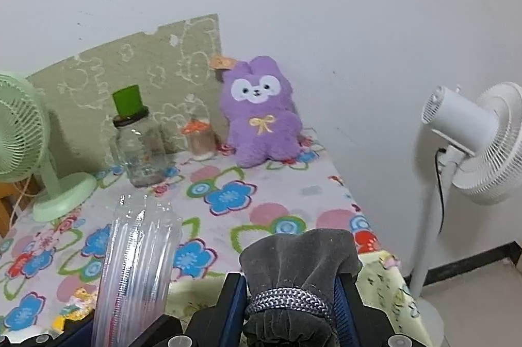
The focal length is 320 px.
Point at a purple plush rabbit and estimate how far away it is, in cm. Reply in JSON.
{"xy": [255, 97], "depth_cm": 54.6}
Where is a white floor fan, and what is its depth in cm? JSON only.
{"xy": [493, 134], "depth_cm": 55.0}
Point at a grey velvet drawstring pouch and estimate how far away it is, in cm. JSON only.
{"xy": [290, 272], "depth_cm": 11.3}
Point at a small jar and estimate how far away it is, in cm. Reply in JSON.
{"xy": [137, 151], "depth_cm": 52.2}
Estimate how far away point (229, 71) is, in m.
0.579
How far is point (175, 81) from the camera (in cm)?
60.2
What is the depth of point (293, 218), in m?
0.428
